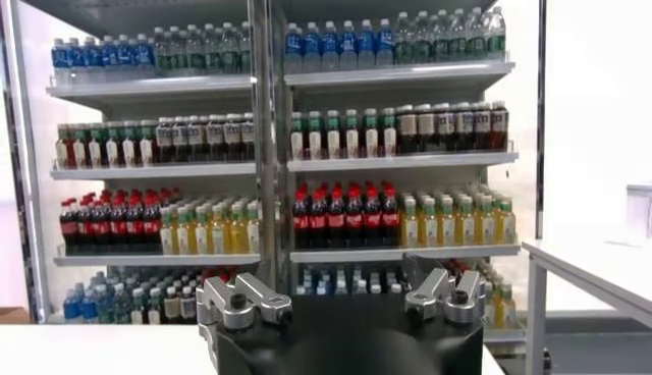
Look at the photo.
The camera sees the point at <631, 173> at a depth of 178.8 cm.
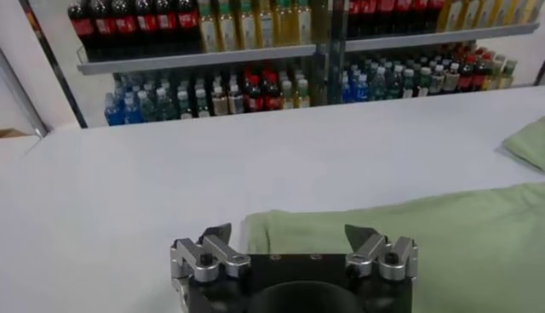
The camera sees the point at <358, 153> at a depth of 36.9 cm.
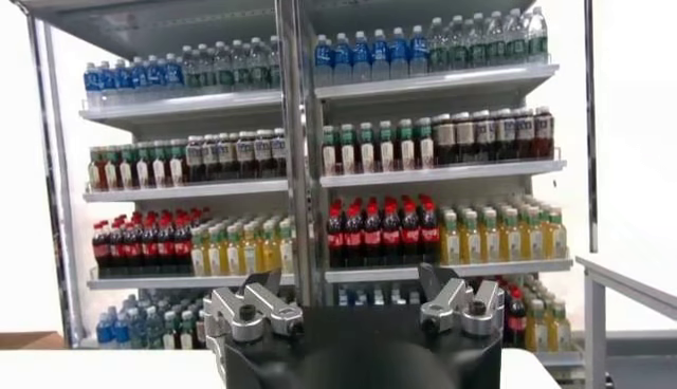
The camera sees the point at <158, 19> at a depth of 141.1 cm.
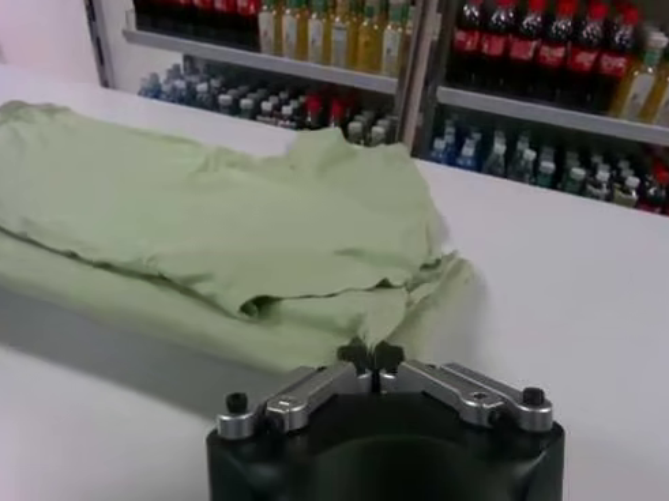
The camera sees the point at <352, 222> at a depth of 41.1 cm.
